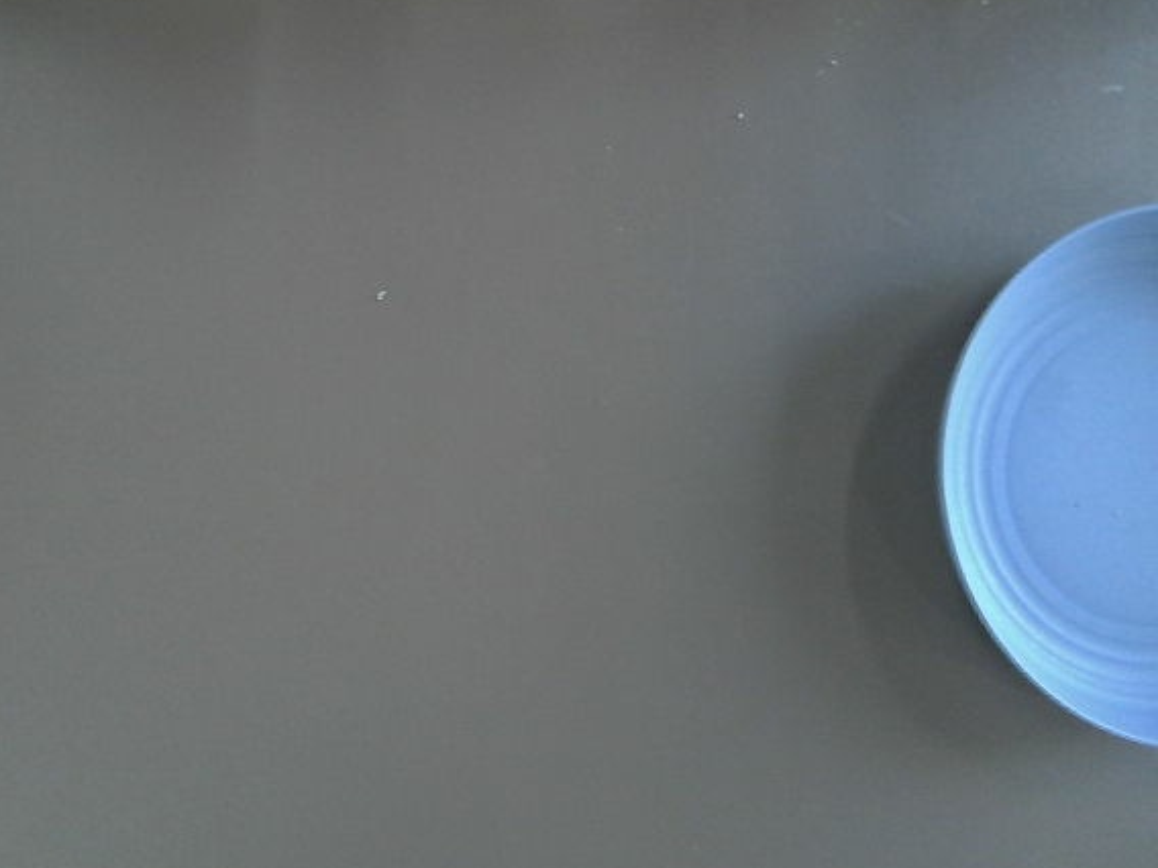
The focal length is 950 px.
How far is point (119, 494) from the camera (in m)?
0.375
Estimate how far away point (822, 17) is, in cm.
41.5
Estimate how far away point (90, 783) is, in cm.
36.5
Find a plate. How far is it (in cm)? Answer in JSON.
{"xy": [1079, 471], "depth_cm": 40.8}
